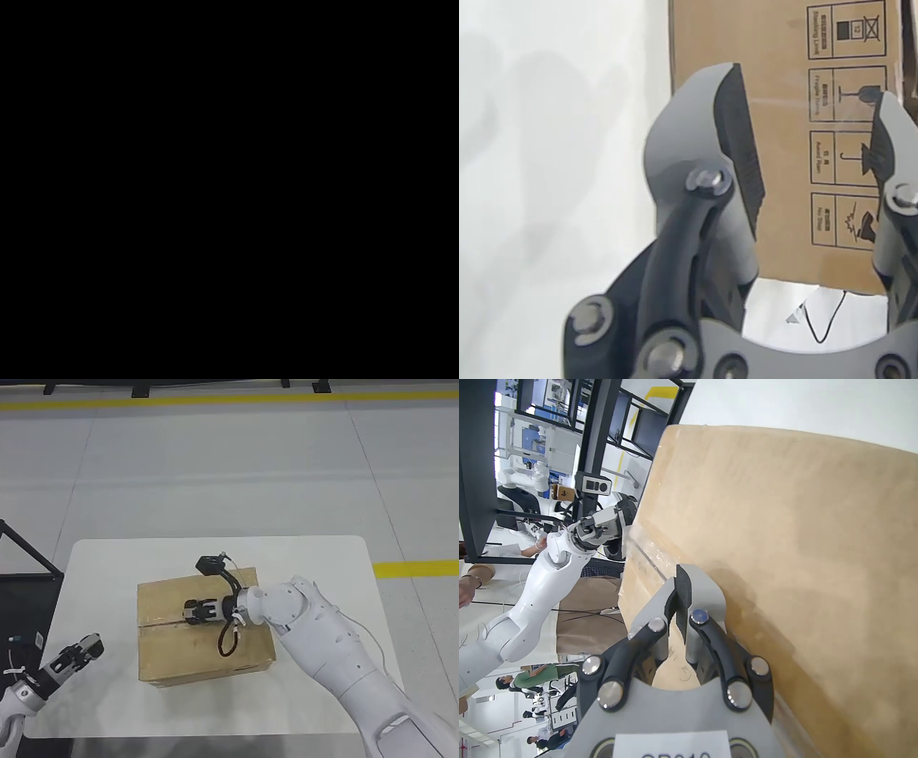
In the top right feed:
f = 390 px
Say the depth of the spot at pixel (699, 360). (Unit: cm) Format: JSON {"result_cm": 6.8}
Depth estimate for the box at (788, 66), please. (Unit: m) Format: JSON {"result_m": 0.220}
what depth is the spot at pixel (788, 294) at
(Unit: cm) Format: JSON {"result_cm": 48.2}
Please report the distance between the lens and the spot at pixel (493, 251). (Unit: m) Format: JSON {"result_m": 0.208}
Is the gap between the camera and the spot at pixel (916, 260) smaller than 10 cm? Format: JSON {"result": true}
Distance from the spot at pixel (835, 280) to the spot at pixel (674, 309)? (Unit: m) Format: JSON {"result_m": 0.190}
